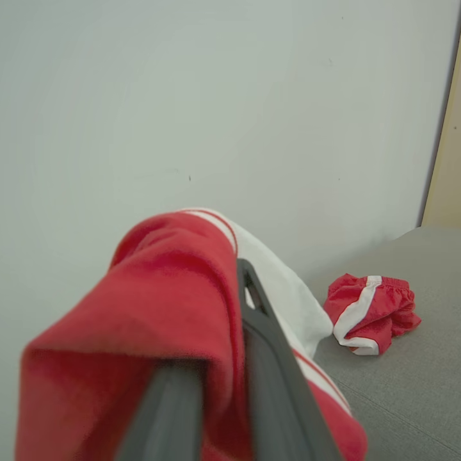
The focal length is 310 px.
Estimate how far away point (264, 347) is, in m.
0.071
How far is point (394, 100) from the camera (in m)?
1.030
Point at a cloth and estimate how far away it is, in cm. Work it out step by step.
Location: (371, 301)
Opposite edges: (369, 354), (374, 276)
Apparent size = √((374 - 369)² + (354 - 276)²) = 78 px
Physical size ≈ 12.7 cm
Distance from the camera = focal length · physical size / apparent size = 310 · 12.7 / 78 = 50.5 cm
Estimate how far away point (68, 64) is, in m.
0.404
